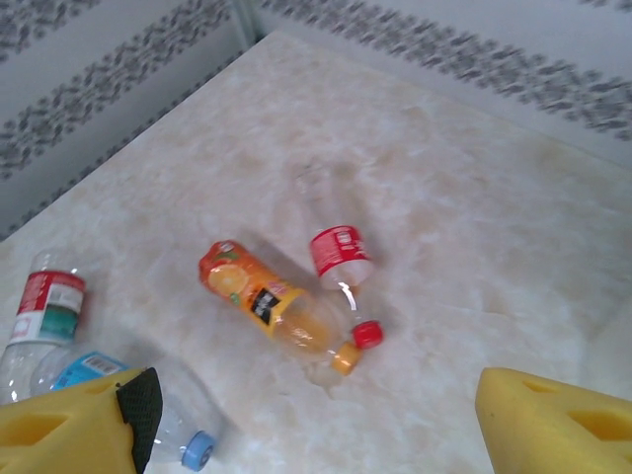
The distance separating the blue label from the fingertips is 0.38 metres.
Straight-line range from the fingertips to the orange bottle: 0.30 metres.
